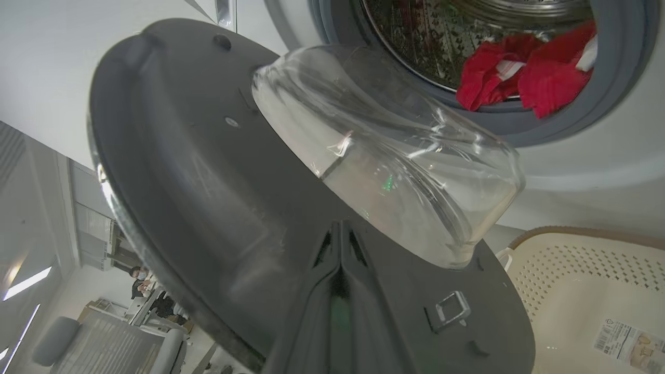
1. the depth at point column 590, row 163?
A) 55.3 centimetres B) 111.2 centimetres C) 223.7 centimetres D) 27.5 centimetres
D) 27.5 centimetres
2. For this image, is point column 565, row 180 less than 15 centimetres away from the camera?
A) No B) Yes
A) No
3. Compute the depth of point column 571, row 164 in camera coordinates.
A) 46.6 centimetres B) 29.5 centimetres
B) 29.5 centimetres
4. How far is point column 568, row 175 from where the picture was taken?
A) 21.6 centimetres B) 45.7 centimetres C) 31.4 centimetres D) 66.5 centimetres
C) 31.4 centimetres
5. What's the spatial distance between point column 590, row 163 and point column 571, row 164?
2.0 centimetres
